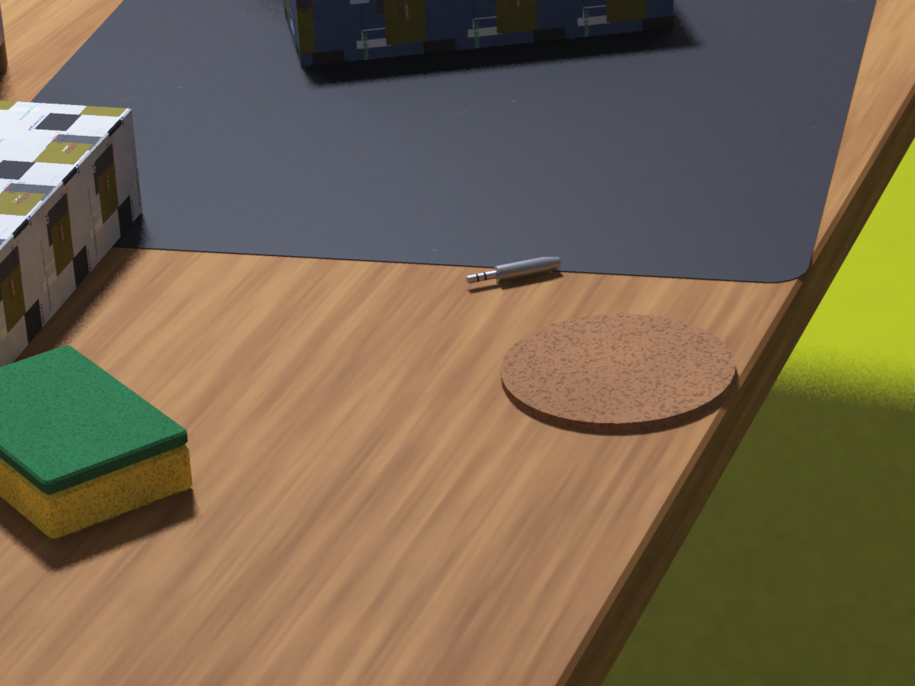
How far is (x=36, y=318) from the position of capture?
46.89 inches

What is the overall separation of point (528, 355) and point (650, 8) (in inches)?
14.94

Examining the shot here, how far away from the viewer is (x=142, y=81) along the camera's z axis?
145.1cm

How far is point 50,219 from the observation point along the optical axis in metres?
1.198

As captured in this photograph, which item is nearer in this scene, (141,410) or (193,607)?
(193,607)

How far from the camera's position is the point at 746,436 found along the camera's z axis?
8.127ft

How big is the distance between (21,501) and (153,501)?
0.163 feet

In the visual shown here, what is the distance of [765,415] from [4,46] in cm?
117.8

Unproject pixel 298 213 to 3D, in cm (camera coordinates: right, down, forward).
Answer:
(-7.4, -6.0, 129.4)

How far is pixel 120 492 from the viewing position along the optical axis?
1.050 m

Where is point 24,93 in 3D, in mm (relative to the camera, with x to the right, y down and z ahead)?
(-224, -130, 1445)

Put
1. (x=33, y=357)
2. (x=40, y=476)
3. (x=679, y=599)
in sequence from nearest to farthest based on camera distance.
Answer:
(x=40, y=476), (x=33, y=357), (x=679, y=599)

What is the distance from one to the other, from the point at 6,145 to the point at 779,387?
1.406m

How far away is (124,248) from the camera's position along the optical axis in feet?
4.167

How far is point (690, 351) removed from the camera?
114.6cm

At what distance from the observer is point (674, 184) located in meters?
1.302

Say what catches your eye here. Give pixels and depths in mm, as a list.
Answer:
- plug (518, 270): 1217 mm
